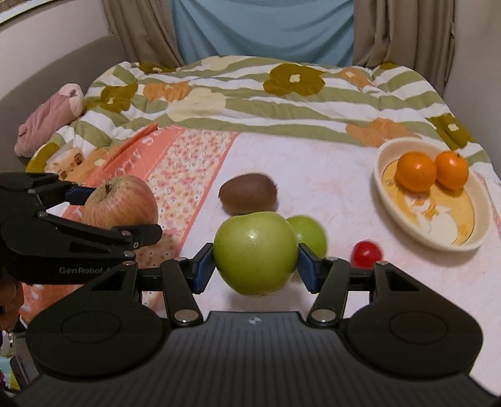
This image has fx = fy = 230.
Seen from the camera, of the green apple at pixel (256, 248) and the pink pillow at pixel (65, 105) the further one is the pink pillow.
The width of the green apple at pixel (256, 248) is 4.6 cm.
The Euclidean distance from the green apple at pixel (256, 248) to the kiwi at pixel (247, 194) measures 14.2 cm.
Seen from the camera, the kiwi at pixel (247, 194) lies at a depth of 25.5 cm.
